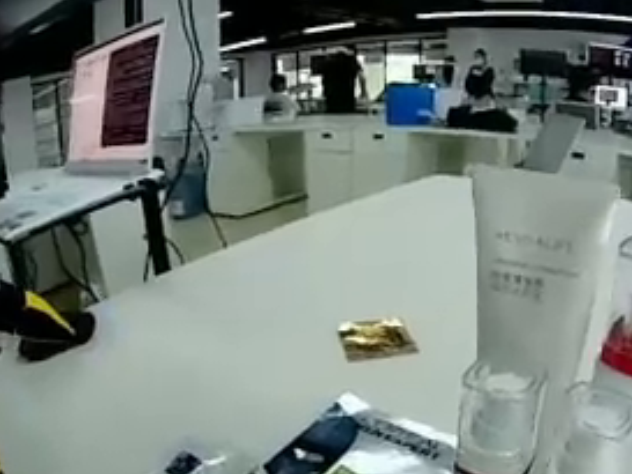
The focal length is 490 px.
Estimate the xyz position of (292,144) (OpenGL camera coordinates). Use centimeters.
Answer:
(-20.7, 77.1, -403.8)

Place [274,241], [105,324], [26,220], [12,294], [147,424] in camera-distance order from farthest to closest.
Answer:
[274,241]
[26,220]
[105,324]
[147,424]
[12,294]

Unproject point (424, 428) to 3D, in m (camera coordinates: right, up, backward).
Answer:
(0.073, -0.132, -0.312)

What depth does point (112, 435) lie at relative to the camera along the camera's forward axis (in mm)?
342

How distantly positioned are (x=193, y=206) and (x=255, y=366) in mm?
3775

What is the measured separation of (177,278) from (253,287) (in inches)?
5.31

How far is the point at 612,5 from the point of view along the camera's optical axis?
4.718 m

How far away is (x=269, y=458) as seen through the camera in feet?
0.983

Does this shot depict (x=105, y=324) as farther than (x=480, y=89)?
No

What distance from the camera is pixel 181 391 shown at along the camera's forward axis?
393 millimetres

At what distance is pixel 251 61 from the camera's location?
567.8cm

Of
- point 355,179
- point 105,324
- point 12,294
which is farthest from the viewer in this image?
point 355,179

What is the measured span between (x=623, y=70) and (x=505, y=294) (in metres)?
5.330

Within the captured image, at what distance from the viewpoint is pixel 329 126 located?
306.3 centimetres

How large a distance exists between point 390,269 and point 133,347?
32.9 cm

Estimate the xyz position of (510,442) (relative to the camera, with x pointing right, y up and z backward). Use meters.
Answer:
(0.068, -0.073, -0.153)

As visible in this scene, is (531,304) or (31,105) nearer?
(531,304)

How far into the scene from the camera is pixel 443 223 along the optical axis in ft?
2.676

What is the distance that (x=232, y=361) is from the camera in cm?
43.6

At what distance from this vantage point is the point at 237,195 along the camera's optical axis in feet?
13.025

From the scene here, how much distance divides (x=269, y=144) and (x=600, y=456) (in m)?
3.994

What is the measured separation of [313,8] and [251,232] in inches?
133.63

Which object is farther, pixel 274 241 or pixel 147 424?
pixel 274 241
